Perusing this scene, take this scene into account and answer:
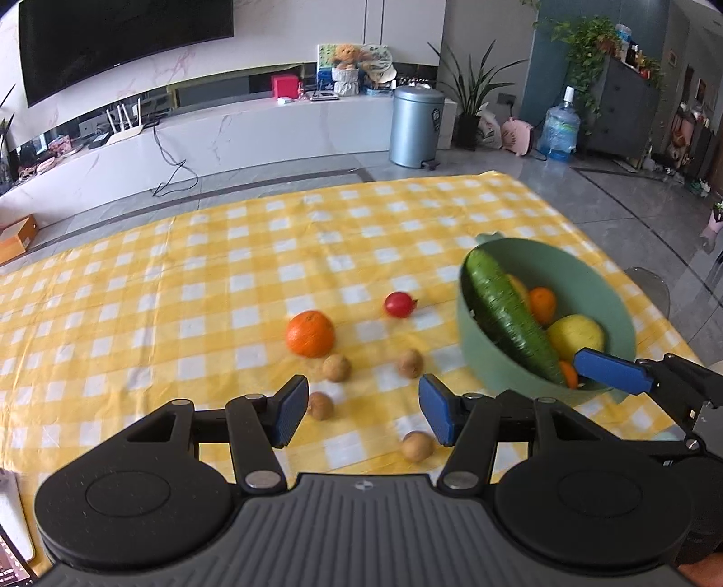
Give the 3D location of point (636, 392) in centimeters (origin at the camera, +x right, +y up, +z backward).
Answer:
(16.0, -5.3, -14.3)

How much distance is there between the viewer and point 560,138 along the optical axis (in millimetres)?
1922

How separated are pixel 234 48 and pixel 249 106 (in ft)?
1.20

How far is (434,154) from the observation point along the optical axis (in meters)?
1.60

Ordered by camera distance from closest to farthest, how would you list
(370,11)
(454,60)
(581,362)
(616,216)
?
(581,362) < (370,11) < (616,216) < (454,60)

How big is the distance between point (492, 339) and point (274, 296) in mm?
238

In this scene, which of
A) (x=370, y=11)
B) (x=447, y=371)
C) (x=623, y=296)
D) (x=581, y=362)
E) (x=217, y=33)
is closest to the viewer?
(x=581, y=362)

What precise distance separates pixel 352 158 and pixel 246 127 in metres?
0.57

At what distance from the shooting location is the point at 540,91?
1948mm

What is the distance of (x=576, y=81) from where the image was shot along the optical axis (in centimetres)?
179.9

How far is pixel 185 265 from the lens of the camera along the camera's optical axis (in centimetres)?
40.8

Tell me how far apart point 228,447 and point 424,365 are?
0.20 metres

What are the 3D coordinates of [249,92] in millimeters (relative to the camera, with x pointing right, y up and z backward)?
(-615, 1139, -1505)

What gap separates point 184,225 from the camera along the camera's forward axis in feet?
1.54

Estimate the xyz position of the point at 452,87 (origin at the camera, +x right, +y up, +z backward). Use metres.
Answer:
(0.569, 1.365, -1.782)

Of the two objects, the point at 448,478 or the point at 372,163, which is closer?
the point at 448,478

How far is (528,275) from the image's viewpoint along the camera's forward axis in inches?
14.08

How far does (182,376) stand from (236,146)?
1.50 m

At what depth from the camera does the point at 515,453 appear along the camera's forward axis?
256 millimetres

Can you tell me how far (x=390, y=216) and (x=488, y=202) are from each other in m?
0.20

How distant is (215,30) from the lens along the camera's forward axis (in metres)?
1.10

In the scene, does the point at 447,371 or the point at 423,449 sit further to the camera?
the point at 447,371

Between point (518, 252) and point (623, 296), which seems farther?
point (623, 296)
